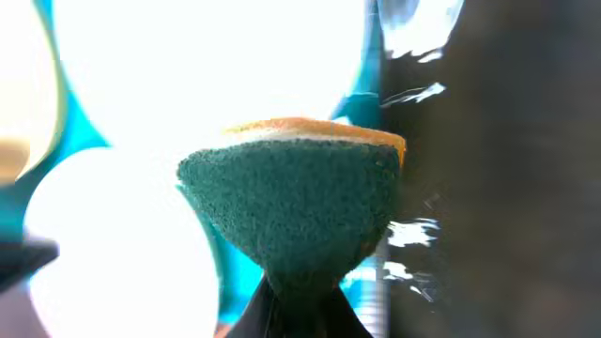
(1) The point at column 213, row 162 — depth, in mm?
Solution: The point at column 213, row 162 lies at roughly 69 mm from the camera.
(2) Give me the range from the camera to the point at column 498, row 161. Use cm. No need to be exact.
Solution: Relative to the camera, the point at column 498, row 161 sits at a depth of 16 cm.
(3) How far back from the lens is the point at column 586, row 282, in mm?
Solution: In this image, the depth of the point at column 586, row 282 is roughly 166 mm.
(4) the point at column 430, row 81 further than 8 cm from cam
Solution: Yes.
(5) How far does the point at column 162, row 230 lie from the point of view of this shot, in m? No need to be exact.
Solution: In this image, the depth of the point at column 162, row 230 is roughly 0.24 m.
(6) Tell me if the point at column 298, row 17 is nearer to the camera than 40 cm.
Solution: Yes.
